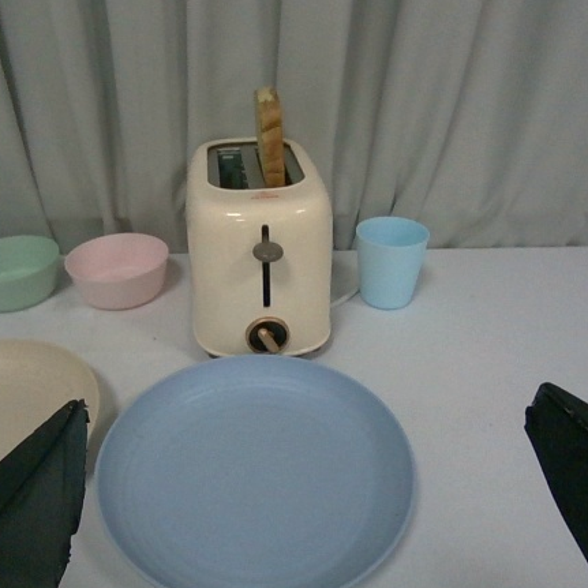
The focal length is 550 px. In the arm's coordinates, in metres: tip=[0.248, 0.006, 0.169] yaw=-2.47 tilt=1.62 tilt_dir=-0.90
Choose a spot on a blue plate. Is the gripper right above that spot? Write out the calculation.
Blue plate: at (255, 480)
Where the gripper would land: below the image
Error right in the image ≈ -0.006 m
Error up in the image ≈ 0.211 m
Image right, in the arm's axes = (cos(yaw), sin(yaw)) = (cos(-2.47), sin(-2.47)) = (-0.783, -0.622)
Image up, in the arm's axes = (-sin(yaw), cos(yaw)) = (0.622, -0.783)
Move = error right × image right + error up × image up = -0.006 × (-0.783, -0.622) + 0.211 × (0.622, -0.783) = (0.136, -0.161) m
Target = tip + move = (0.248, 0.006) + (0.136, -0.161) = (0.384, -0.155) m
Distance to move = √(0.136² + (-0.161)²) = 0.211 m
Lined up (within 0.02 m)? 0.211 ≥ 0.02, so no
